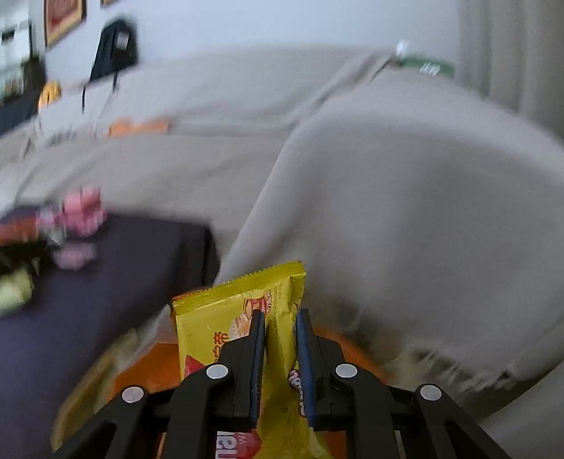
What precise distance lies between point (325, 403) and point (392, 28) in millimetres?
1059

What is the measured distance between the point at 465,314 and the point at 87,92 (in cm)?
164.5

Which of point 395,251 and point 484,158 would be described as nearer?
point 484,158

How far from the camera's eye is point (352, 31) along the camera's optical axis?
30.35 inches

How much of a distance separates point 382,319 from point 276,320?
0.379 ft

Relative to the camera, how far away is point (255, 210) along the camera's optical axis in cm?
22.5

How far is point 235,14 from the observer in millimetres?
859

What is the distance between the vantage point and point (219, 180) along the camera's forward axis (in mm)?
499

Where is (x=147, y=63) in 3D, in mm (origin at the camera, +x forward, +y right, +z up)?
(1091, -670, 858)

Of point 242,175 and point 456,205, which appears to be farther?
point 242,175

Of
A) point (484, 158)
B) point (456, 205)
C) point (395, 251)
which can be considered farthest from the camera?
point (395, 251)

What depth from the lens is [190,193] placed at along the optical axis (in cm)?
46.8

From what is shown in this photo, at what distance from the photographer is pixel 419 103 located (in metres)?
0.184

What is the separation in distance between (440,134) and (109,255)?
0.334 meters

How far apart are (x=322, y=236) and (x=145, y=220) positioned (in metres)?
0.246

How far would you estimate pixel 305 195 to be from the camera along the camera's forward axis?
196 mm

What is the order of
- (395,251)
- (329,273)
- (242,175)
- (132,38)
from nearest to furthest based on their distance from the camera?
(395,251) < (329,273) < (242,175) < (132,38)

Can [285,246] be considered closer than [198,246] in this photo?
Yes

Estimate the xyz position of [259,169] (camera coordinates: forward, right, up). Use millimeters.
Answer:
(533, -44, 118)

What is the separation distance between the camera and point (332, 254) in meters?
0.210

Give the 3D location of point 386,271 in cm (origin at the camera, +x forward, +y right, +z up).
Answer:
(19.6, 8.0, -3.1)

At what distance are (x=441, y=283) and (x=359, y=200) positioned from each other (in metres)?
0.092

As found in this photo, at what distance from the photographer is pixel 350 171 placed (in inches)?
6.87
